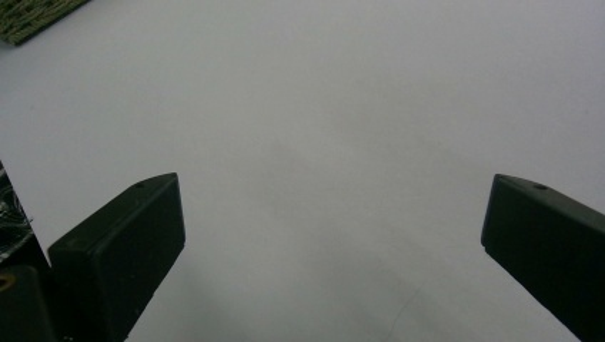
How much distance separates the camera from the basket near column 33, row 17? 11.9 inches from the camera.
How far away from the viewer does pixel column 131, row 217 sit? I'd say 2.7 inches.
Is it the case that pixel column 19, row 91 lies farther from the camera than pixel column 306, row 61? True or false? True
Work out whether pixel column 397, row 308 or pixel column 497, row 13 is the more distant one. Looks like pixel column 497, row 13.
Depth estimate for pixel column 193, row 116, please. Roughly 9.1 inches from the viewpoint.
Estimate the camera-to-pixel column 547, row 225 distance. I'd say 2.9 inches.
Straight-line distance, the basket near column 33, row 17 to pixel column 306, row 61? That's roughly 11.0 inches.
